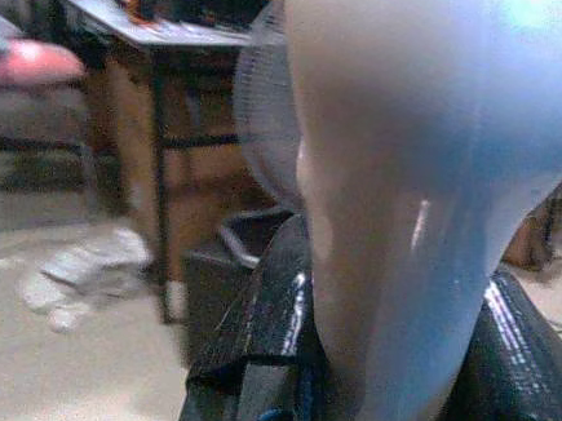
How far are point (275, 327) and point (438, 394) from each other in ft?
0.07

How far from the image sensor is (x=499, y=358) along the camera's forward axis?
0.194 ft

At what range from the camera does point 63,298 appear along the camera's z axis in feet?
4.01

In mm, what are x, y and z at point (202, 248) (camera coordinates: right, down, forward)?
(-143, 71, 982)

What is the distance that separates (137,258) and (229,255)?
38.4cm

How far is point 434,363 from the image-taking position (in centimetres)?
6.0

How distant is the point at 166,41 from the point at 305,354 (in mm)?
947

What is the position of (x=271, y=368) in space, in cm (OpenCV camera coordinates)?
(-0.1, 1.8, 6.0)

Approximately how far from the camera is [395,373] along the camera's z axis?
6.1 cm

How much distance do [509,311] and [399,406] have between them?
0.02 m

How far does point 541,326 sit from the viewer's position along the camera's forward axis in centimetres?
6.4

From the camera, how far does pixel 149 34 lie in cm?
97.5

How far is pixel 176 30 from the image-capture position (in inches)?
40.32

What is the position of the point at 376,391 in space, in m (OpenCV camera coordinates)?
(0.012, 0.022, 0.064)

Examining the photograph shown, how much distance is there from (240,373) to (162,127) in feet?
3.28

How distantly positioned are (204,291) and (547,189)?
0.95 meters

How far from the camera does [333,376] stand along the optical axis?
2.59 inches

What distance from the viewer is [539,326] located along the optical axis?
64 millimetres
